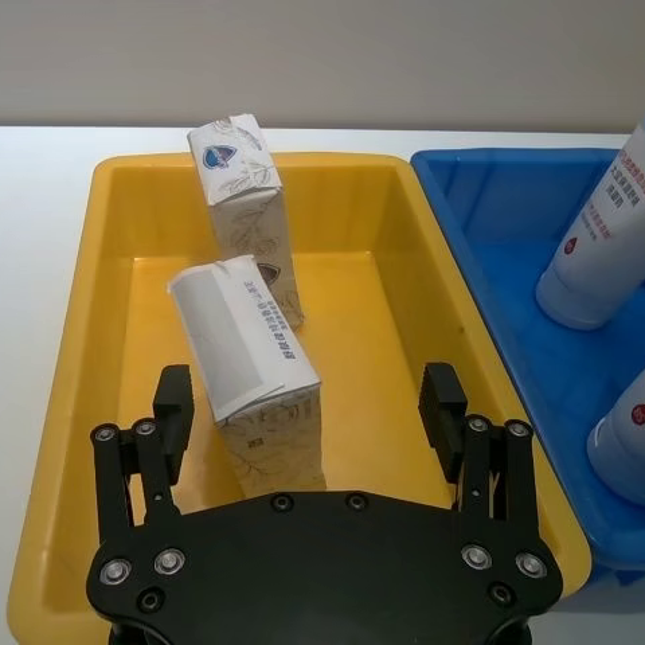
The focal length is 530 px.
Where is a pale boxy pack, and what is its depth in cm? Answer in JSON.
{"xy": [239, 178], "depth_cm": 23.5}
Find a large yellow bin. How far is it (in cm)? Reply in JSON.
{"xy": [389, 305], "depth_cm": 33.3}
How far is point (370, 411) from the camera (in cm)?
28.4
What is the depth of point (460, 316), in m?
0.238
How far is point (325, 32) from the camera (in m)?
0.402
